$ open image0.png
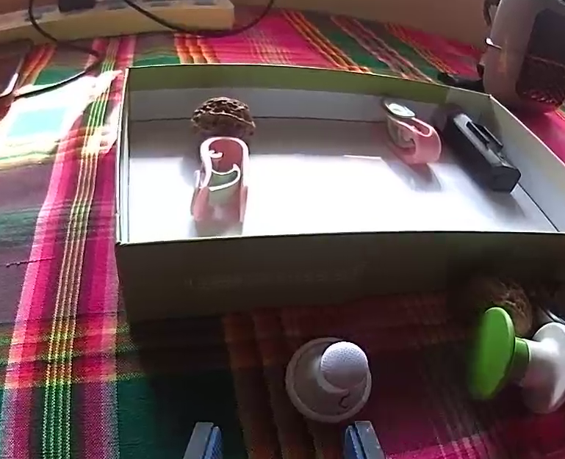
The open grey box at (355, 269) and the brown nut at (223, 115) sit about 0.11m from each other.
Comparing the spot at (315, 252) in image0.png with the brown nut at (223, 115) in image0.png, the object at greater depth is the brown nut at (223, 115) in image0.png.
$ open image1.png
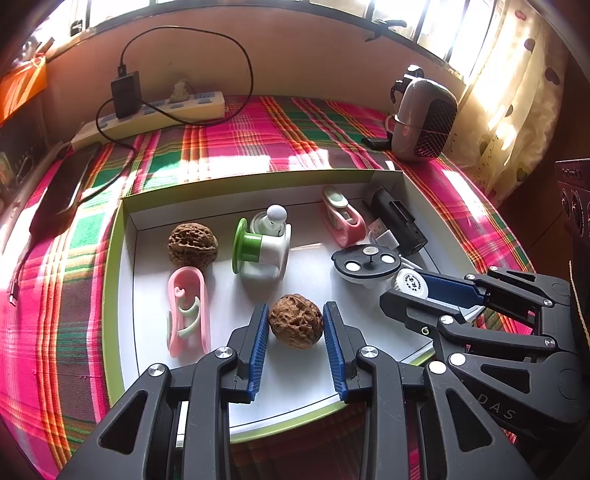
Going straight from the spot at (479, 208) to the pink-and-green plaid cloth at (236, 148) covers 0.38m.
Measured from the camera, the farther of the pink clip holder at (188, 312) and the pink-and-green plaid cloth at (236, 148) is the pink-and-green plaid cloth.
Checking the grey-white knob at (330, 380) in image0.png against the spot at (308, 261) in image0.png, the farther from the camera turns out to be the spot at (308, 261) in image0.png.
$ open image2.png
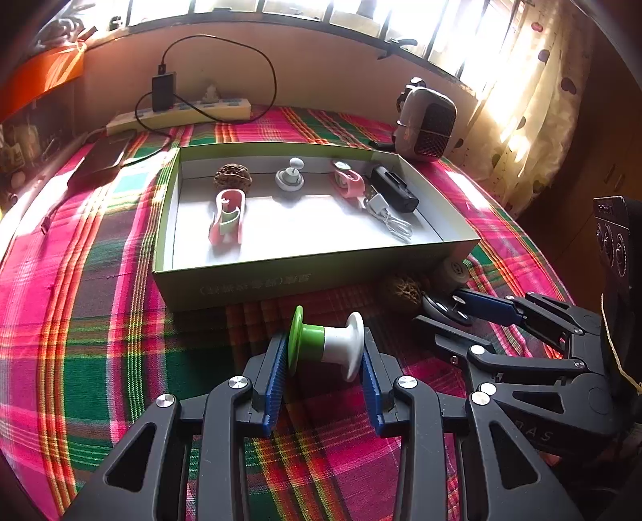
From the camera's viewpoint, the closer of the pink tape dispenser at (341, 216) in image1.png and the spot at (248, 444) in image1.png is the spot at (248, 444) in image1.png.
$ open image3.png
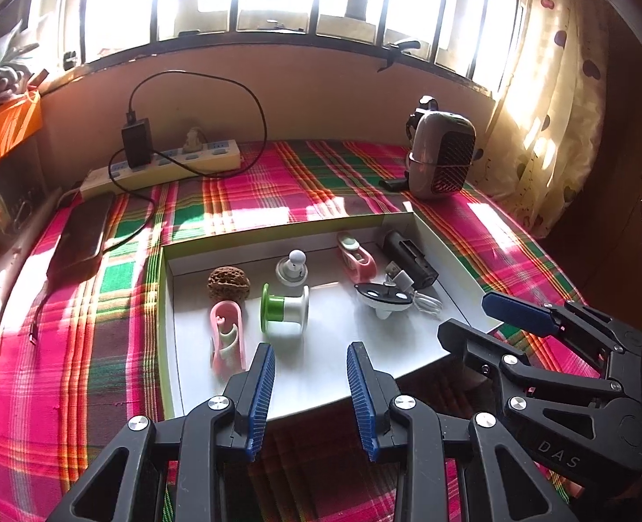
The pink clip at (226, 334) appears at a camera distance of 0.17m.
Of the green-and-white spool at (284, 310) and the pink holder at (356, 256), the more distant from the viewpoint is the pink holder.
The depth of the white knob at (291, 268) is 0.21m.
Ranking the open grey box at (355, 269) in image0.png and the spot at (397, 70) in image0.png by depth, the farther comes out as the spot at (397, 70) in image0.png.
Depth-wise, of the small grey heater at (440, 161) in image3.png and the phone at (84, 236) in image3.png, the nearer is the phone.
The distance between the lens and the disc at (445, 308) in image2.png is 0.14m.
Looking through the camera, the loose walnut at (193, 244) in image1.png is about 0.12m away.
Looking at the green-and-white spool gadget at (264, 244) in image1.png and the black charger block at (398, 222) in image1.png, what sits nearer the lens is the green-and-white spool gadget.
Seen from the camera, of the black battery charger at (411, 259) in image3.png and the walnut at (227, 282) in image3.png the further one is the black battery charger.
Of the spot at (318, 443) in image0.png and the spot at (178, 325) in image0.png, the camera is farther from the spot at (178, 325) in image0.png.
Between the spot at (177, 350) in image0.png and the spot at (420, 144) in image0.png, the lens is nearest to the spot at (177, 350) in image0.png.
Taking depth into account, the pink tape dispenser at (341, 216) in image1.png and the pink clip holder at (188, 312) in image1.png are 0.12m apart.
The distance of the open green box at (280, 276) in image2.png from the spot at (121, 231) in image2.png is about 0.14m.
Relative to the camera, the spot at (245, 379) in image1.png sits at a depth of 0.07m.
